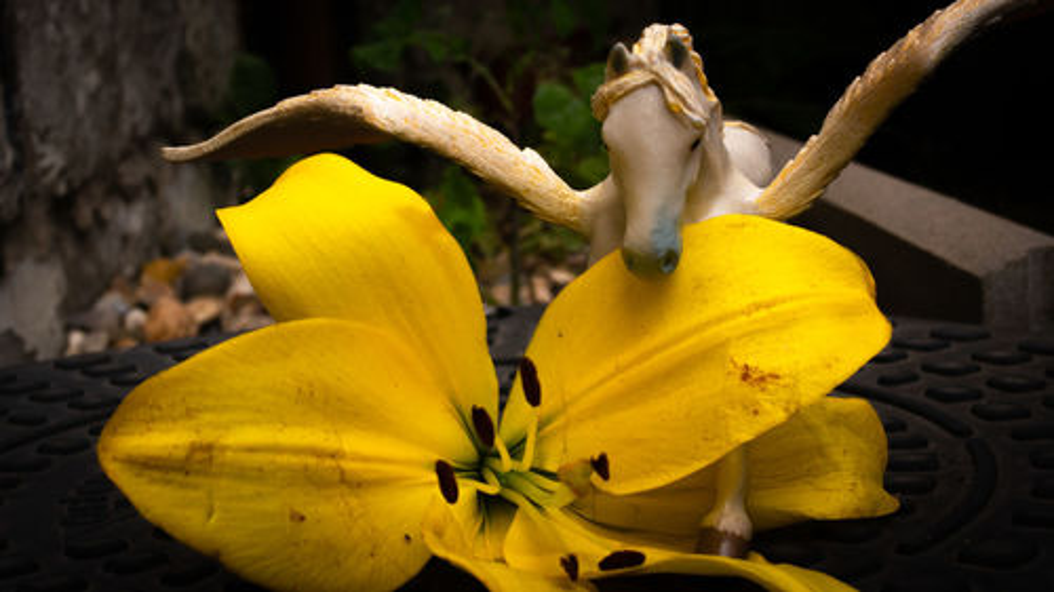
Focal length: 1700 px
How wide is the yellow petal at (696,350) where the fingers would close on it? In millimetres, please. Probably around 38 millimetres.
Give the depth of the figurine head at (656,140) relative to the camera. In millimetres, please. The figurine head at (656,140) sits about 295 millimetres away.
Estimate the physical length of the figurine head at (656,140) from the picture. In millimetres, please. It comes to about 43 millimetres.
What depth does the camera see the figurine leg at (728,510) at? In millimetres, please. It's 304 millimetres away.
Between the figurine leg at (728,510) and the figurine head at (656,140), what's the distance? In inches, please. approx 2.7 inches
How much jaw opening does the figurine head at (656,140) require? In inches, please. 0.8 inches, roughly.
